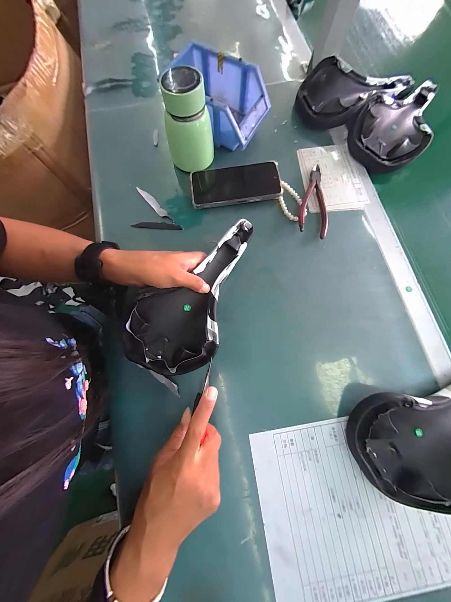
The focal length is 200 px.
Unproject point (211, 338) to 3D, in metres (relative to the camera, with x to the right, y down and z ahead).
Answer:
(-0.019, 0.052, 0.275)

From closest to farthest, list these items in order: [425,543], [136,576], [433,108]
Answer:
[136,576]
[425,543]
[433,108]

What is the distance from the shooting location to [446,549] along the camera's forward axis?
260mm

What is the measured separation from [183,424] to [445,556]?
1.290 ft

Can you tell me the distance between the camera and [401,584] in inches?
9.94

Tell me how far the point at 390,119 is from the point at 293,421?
23.94 inches

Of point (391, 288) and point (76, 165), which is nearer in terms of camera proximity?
point (391, 288)

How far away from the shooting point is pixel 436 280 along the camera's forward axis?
0.37m

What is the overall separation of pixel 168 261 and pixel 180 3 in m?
0.79

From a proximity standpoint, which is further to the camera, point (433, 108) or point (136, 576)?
point (433, 108)

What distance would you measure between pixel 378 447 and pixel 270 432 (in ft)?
0.47

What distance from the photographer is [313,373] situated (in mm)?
316

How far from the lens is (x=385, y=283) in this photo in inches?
13.38

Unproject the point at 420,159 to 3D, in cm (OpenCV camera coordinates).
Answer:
(70.1, -51.1, 70.4)

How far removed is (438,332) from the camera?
32.0 centimetres

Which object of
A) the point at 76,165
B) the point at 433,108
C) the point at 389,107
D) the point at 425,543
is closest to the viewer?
the point at 425,543

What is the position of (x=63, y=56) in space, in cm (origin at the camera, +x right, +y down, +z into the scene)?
(-37.9, -57.1, 45.7)

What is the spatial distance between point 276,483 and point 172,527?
15.9cm

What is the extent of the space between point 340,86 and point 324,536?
2.593ft

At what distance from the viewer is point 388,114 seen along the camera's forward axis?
15.58 inches

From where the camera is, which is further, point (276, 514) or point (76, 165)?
point (76, 165)

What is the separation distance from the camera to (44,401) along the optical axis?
16.7 centimetres

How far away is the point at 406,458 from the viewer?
0.856 ft
